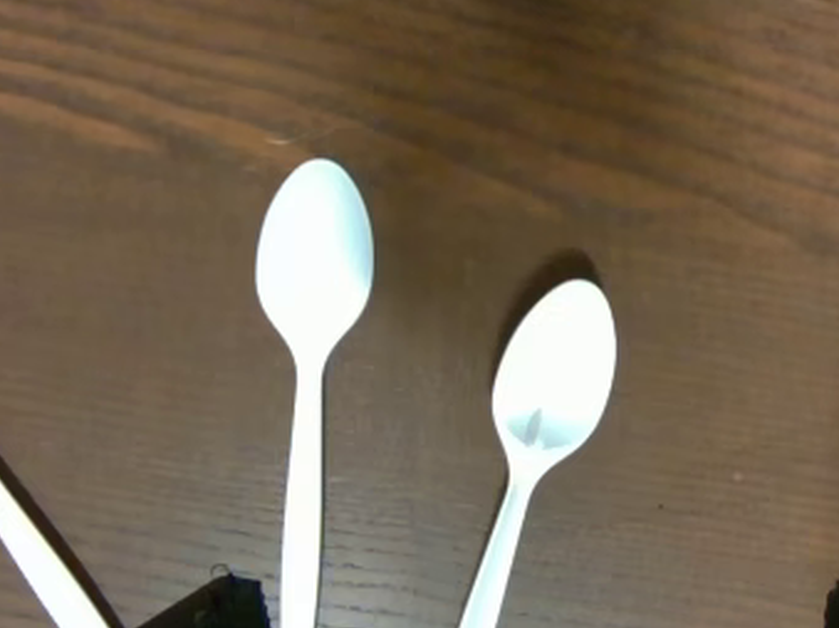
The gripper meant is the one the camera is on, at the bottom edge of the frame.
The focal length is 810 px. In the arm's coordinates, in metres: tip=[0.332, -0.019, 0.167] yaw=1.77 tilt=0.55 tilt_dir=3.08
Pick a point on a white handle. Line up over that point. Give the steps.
White handle: at (40, 562)
Going straight down, the gripper lands at: (454, 474)
Offset right in the picture ≈ -0.130 m
Offset up in the picture ≈ -0.027 m
Picture right, in the arm's axes = (cos(yaw), sin(yaw)) = (cos(1.77), sin(1.77)) = (-0.198, 0.980)
Picture up, in the arm's axes = (-sin(yaw), cos(yaw)) = (-0.980, -0.198)
Move = offset right × picture right + offset up × picture up = -0.130 × (-0.198, 0.980) + (-0.027) × (-0.980, -0.198) = (0.052, -0.122) m
New position = tip + move = (0.332, -0.019) + (0.052, -0.122) = (0.384, -0.141) m
Distance to move = √(0.052² + (-0.122)²) = 0.133 m
Lined up before the move (within 0.02 m)? 0.133 ≥ 0.02, so no
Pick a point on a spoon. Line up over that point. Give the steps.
Spoon: at (558, 364)
Going straight down, the gripper lands at: (454, 474)
Offset right in the picture ≈ 0.033 m
Offset up in the picture ≈ 0.037 m
Picture right, in the arm's axes = (cos(yaw), sin(yaw)) = (cos(1.77), sin(1.77)) = (-0.198, 0.980)
Picture up, in the arm's axes = (-sin(yaw), cos(yaw)) = (-0.980, -0.198)
Move = offset right × picture right + offset up × picture up = 0.033 × (-0.198, 0.980) + 0.037 × (-0.980, -0.198) = (-0.043, 0.025) m
New position = tip + move = (0.332, -0.019) + (-0.043, 0.025) = (0.289, 0.006) m
Distance to move = √((-0.043)² + 0.025²) = 0.050 m
Lined up before the move (within 0.02 m)? 0.050 ≥ 0.02, so no
